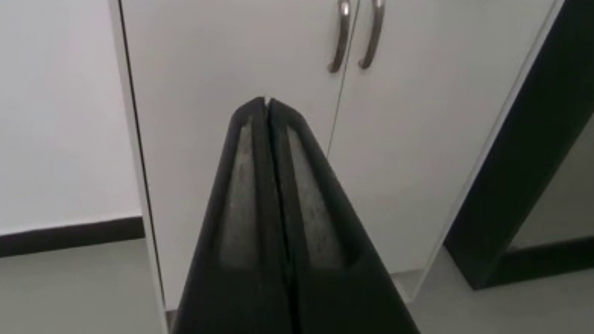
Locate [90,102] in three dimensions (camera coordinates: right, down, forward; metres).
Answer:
(-0.383, -0.119, 0.874)

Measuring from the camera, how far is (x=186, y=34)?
1.649 ft

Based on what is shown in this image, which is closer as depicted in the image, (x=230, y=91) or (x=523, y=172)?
(x=230, y=91)

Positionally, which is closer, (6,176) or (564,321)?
(6,176)

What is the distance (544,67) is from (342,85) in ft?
1.500

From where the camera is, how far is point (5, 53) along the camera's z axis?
0.759 m

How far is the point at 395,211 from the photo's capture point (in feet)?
2.889

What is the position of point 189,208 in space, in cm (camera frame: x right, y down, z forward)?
(-15.4, 5.9, 69.6)

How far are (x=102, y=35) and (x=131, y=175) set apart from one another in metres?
0.340

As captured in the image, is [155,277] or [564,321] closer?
[155,277]

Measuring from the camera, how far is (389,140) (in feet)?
2.421

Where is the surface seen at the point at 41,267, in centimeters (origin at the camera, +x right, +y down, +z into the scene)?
(-58.2, 23.3, 107.8)

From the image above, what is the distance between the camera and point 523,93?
3.131 feet

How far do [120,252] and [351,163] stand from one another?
66.0cm

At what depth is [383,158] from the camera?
76.3cm

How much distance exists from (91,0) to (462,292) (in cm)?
100.6

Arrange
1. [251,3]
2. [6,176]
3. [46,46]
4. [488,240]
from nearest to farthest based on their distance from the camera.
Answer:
[251,3]
[46,46]
[6,176]
[488,240]

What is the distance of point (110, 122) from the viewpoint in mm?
918

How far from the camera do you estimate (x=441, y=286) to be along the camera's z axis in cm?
121.6

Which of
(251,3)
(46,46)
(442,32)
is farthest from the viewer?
(46,46)

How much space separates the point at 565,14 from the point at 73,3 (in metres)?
0.783

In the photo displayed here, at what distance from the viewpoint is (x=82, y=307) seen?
103.9 centimetres

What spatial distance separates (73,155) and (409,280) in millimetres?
747
